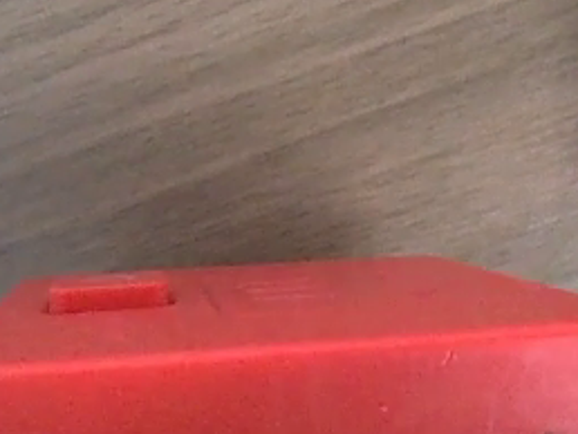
Depth comparison of the spot at [113, 222] and the spot at [489, 423]: the farther is the spot at [113, 222].
The camera is separated from the spot at [52, 155] by five inches.
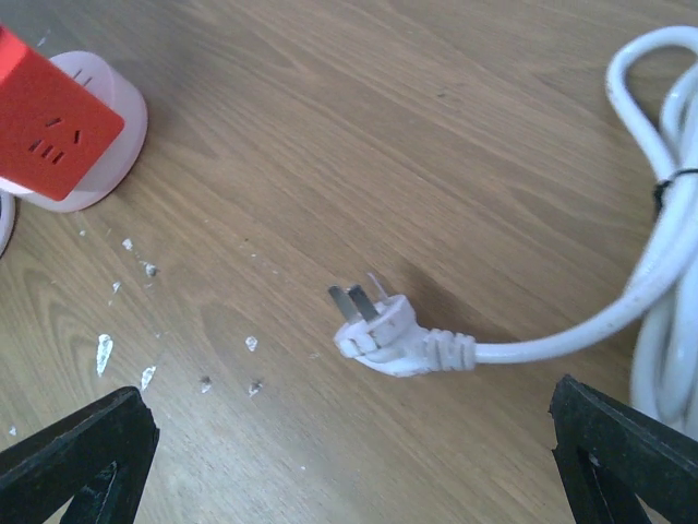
Depth comparison of the spot at [167, 161] and the spot at [553, 128]: the farther is the spot at [167, 161].
The camera is separated from the spot at [304, 359] by eight inches.
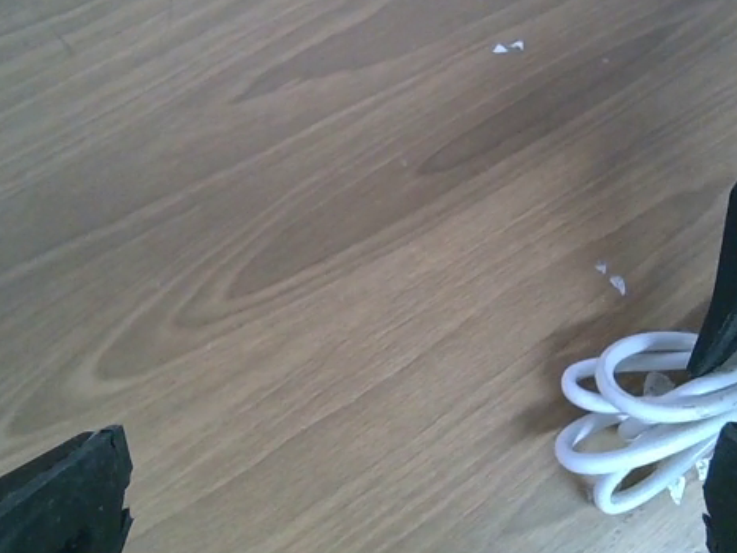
The camera is separated from the spot at [271, 522] by ten inches.
